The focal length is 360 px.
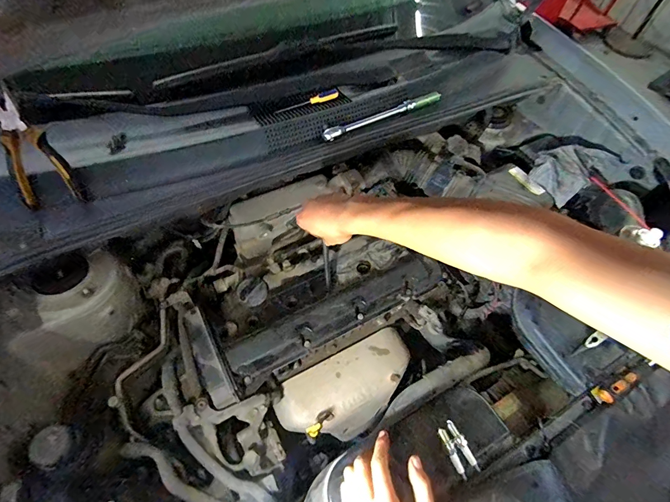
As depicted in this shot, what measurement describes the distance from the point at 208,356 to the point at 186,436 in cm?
15.6

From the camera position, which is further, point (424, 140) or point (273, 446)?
point (424, 140)

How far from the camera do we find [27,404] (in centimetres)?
57.9

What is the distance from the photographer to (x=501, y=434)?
1.801 feet

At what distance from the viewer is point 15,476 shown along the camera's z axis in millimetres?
501

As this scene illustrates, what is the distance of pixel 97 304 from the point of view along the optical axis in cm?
70.7

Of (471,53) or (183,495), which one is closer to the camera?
(183,495)

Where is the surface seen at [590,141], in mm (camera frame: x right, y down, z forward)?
(675, -289, 945)

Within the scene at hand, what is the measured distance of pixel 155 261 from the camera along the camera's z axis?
0.88m

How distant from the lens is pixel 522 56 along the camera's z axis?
3.193 ft

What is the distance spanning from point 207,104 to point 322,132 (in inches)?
8.84

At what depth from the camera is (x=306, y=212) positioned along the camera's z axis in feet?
1.93

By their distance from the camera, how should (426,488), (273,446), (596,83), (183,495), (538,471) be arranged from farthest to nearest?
(596,83) → (273,446) → (183,495) → (538,471) → (426,488)

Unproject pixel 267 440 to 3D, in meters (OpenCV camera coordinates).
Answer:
(-0.132, 0.371, 0.700)

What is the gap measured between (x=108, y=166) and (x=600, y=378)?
0.91m

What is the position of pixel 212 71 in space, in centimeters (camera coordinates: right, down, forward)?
(-23.4, -34.4, 68.4)

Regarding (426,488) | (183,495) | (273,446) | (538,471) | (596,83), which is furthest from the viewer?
(596,83)

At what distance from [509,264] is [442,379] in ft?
1.16

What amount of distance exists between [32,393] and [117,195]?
0.36 meters

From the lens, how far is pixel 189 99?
67.7 cm

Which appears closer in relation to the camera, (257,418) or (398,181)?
(257,418)

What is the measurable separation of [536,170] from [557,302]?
0.68m

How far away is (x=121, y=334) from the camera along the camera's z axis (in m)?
0.76
